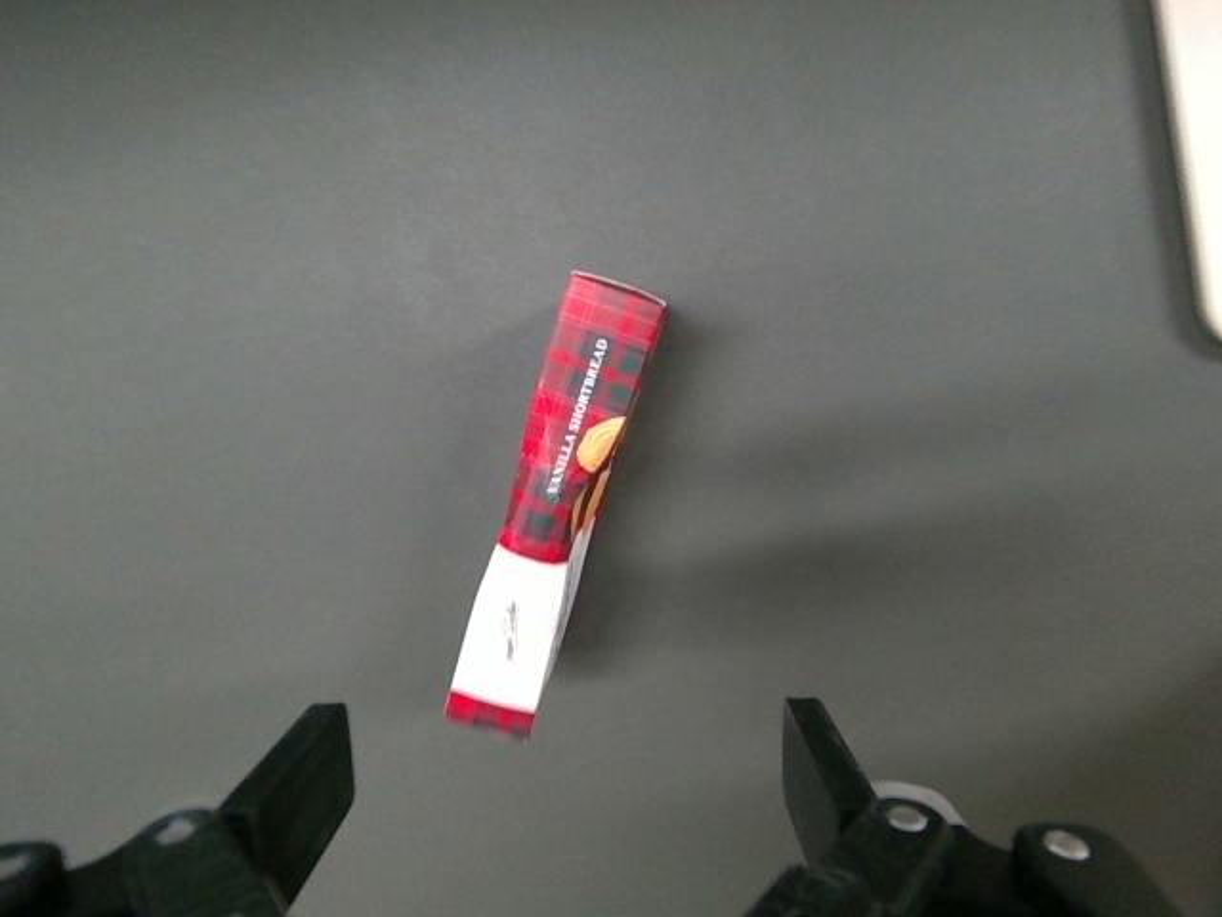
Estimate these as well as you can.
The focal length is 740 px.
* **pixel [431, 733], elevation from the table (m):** 0.000
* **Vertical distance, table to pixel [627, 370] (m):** 0.098
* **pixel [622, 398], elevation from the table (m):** 0.097
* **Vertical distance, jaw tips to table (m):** 0.255
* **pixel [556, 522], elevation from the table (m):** 0.102
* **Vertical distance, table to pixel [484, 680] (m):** 0.099
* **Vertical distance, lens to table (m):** 0.404
